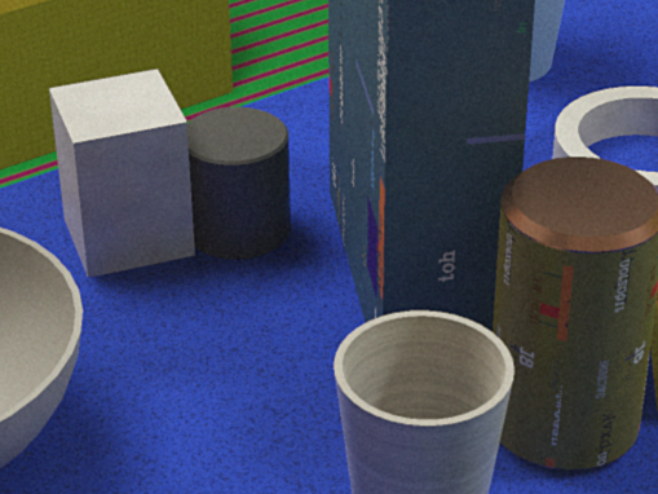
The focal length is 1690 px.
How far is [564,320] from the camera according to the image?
67.2 centimetres

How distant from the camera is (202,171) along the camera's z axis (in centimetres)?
82.3

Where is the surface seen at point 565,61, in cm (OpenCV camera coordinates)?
(14.2, -11.1, 101.4)

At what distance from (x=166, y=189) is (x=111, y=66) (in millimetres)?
1698

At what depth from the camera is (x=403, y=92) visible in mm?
683

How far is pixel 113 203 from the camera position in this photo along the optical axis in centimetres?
81.9

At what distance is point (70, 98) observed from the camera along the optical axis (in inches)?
32.52

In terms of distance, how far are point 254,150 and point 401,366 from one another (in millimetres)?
193

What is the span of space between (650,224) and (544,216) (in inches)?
1.62

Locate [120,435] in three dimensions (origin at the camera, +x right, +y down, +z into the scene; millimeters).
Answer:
(-92, 83, 743)

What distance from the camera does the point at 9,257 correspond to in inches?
30.11

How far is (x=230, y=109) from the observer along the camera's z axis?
2.808 feet

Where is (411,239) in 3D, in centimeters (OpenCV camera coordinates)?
(3.6, -0.3, 72.6)

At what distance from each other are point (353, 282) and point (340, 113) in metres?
0.084

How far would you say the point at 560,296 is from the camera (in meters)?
0.667

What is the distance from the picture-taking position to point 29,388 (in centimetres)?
74.6
